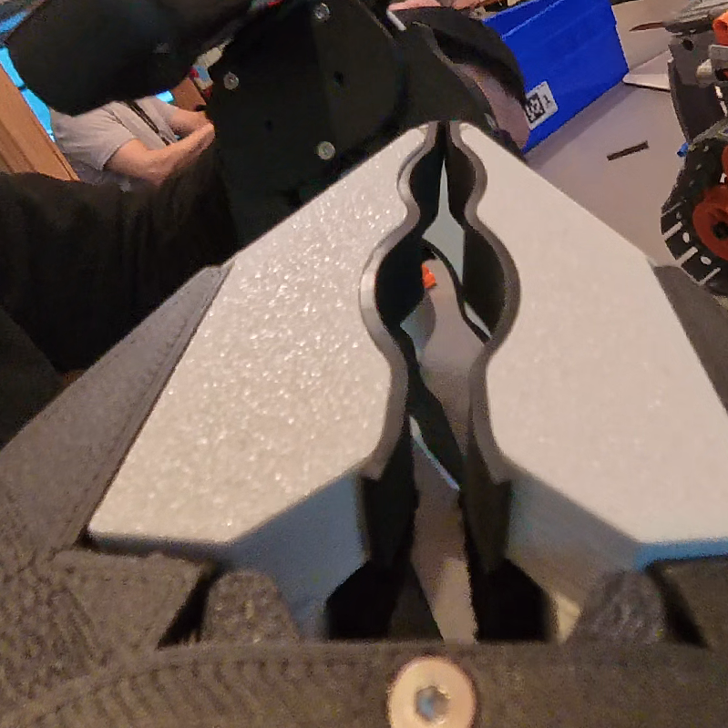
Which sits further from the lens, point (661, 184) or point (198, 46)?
Point (661, 184).
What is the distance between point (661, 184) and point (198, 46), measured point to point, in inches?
13.4 inches.
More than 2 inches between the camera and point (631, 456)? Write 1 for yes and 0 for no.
1
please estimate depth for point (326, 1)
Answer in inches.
8.1 inches.
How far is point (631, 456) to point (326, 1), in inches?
7.2 inches.
